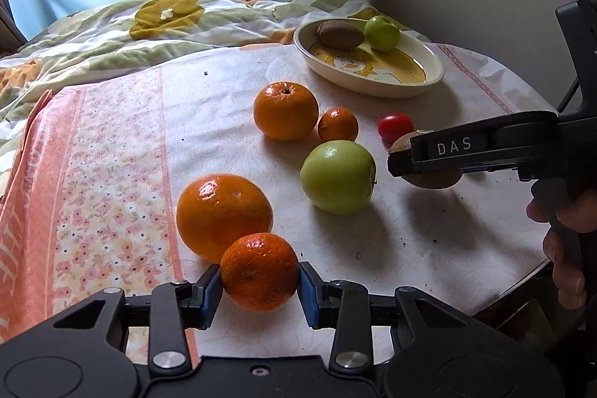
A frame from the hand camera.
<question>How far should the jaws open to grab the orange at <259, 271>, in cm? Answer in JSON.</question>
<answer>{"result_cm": 3.5}</answer>
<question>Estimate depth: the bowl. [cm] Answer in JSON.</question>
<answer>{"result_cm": 35.5}</answer>
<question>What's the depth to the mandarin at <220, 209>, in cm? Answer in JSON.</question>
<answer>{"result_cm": 17.7}</answer>
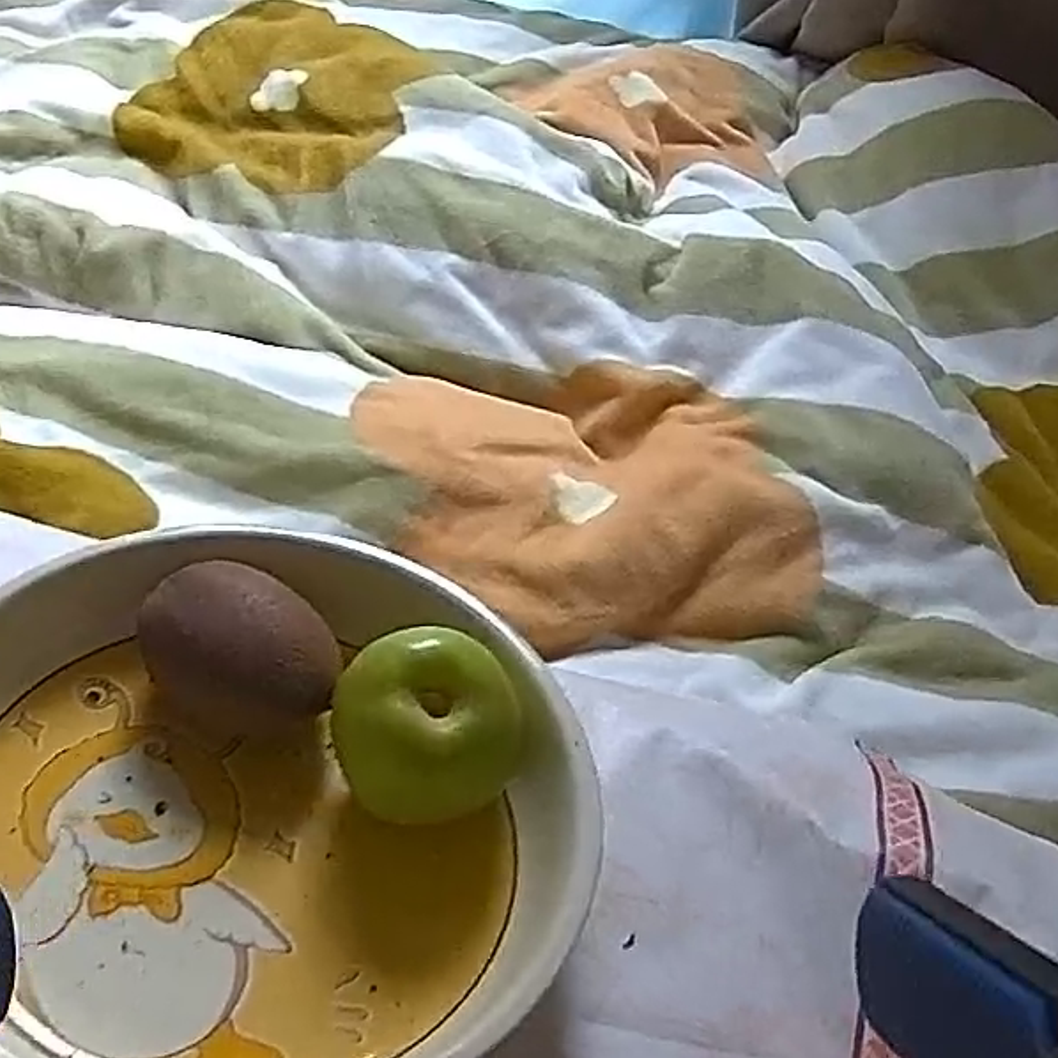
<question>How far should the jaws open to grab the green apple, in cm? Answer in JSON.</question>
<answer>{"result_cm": 5.1}</answer>
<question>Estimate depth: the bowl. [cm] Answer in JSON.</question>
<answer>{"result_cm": 33.8}</answer>
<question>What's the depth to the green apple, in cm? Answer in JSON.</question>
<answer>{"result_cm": 35.6}</answer>
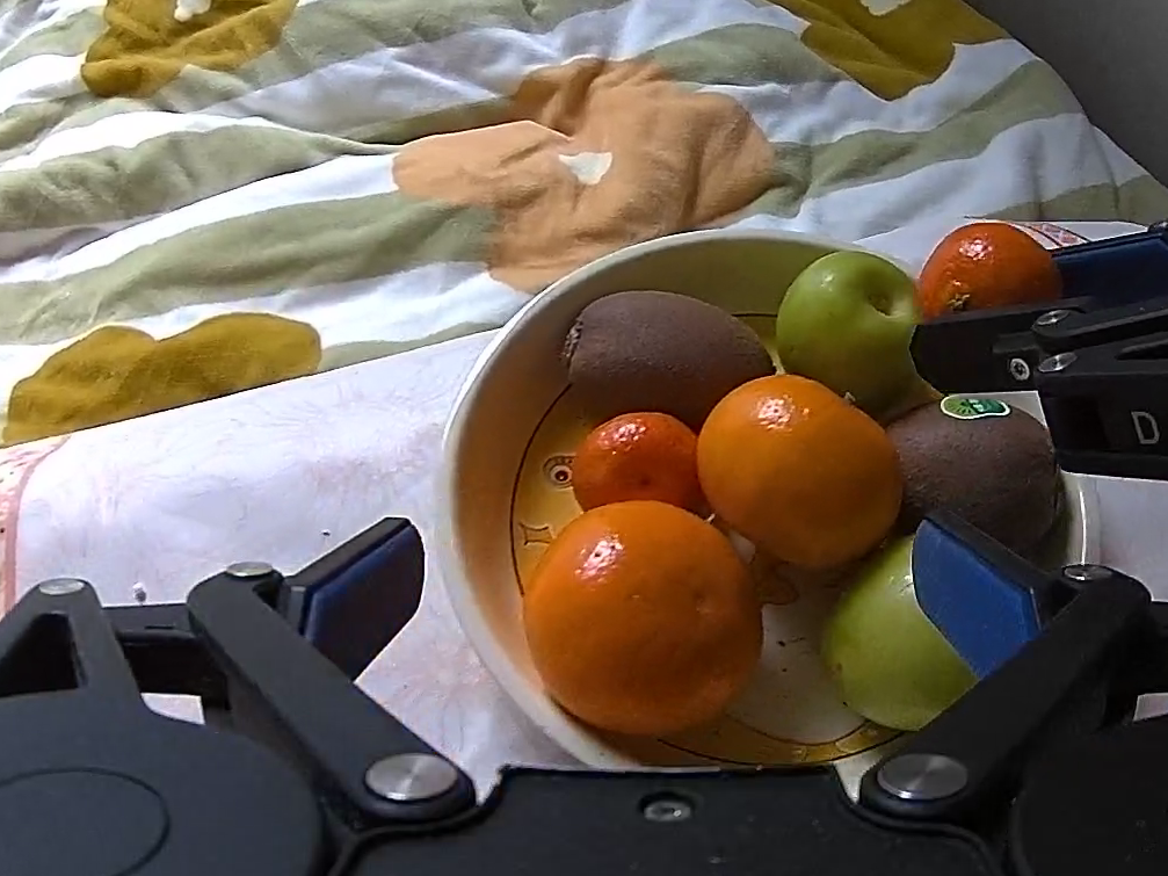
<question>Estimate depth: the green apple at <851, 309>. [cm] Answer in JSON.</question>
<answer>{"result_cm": 26.4}</answer>
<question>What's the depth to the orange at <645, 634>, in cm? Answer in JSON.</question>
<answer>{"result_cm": 19.5}</answer>
